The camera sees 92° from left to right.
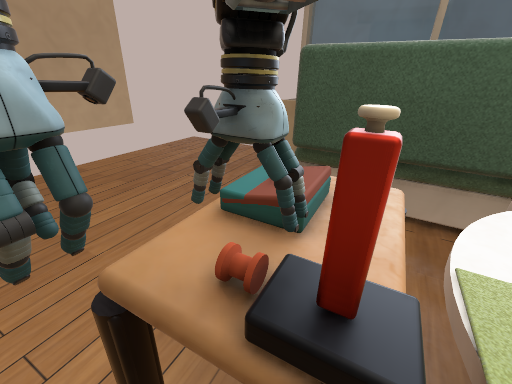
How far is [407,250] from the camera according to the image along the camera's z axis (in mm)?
1725

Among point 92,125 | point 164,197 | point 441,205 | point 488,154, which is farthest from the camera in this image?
point 92,125

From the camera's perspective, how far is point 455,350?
3.554 feet

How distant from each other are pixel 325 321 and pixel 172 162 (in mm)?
3364

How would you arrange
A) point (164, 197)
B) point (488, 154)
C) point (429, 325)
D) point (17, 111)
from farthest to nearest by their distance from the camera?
point (164, 197), point (488, 154), point (429, 325), point (17, 111)

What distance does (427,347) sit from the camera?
1.092 meters

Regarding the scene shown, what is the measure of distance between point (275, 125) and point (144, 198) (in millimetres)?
2353

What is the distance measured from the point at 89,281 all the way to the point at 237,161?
2.377 m

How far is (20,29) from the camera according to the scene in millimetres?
3943

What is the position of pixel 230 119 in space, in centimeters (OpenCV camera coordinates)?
(-2.6, -7.3, 24.9)

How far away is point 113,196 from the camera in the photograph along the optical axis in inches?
92.80

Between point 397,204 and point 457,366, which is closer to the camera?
point 397,204

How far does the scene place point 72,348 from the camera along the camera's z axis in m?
1.043

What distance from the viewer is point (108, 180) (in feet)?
8.890

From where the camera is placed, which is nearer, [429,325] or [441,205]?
[429,325]

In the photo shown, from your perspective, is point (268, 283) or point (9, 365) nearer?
point (268, 283)

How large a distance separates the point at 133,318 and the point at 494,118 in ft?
6.572

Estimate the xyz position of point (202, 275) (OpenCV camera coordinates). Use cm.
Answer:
(-7.5, 11.7, 34.8)

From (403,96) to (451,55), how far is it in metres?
0.300

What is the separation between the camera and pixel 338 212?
0.207 meters

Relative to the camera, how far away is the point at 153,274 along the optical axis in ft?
1.139

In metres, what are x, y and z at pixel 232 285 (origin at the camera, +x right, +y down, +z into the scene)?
(-0.032, 0.125, 0.333)

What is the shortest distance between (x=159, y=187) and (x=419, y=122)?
2320 millimetres
